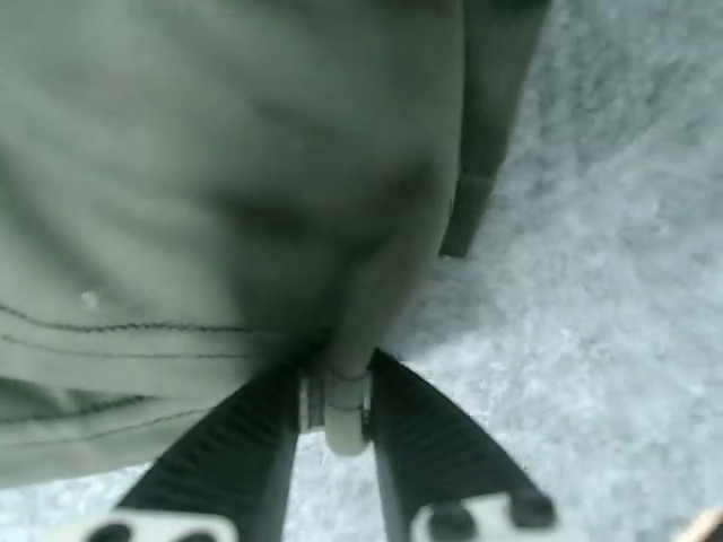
(1) How much distance separates the camera from the spot at (x=437, y=488)? In millimetres, please.
Solution: 84mm
(2) Estimate how far from the lens the spot at (x=423, y=85) is. In millimetres, please.
Solution: 86mm
(3) Any idea how far the spot at (x=478, y=159) is from the spot at (x=349, y=370)? In millimetres, please.
Solution: 52mm
(4) Do you think the spot at (x=349, y=370) or the spot at (x=704, y=457) is closer to the camera?
Solution: The spot at (x=349, y=370)
(5) Depth to the spot at (x=197, y=98), please. In millimetres, please.
Solution: 85mm
(6) From this vantage point, how far off is the spot at (x=193, y=185)? In millimetres, please.
Solution: 92mm
(7) Quick one: depth of the spot at (x=478, y=159)? In millimetres, please.
Solution: 100mm
